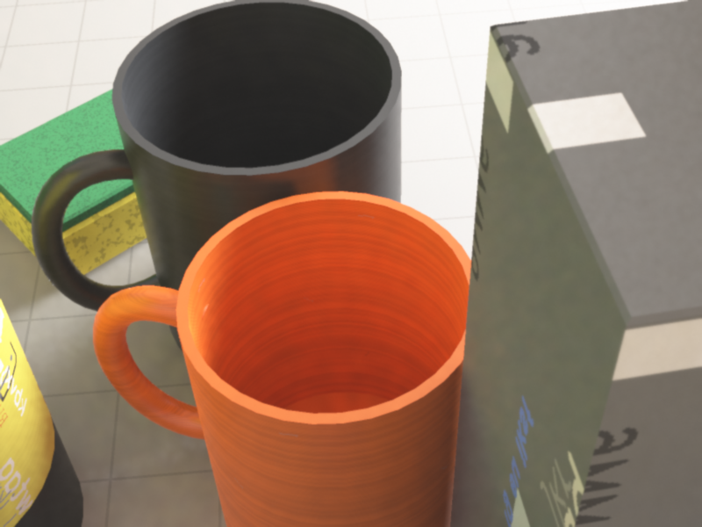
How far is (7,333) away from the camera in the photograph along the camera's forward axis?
27.3 centimetres

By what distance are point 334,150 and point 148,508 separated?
137mm

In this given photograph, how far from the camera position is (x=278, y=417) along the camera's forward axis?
24.2 centimetres

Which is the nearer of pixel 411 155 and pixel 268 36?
pixel 268 36

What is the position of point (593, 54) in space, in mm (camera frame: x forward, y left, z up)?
(173, -41, 35)

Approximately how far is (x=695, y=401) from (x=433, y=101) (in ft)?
1.13

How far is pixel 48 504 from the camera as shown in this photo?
305 millimetres

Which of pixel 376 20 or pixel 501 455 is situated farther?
pixel 376 20

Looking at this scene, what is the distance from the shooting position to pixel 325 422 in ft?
0.79

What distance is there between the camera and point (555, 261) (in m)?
0.16

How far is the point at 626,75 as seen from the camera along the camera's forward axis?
168mm

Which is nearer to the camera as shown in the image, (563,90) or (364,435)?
(563,90)

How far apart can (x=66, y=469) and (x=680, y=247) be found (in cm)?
23.5

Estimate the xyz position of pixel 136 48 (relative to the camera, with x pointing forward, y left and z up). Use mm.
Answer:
(336, 71, 71)

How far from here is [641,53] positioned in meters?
0.17

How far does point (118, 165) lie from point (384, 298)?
9.4cm

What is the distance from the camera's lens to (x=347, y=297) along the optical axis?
0.33m
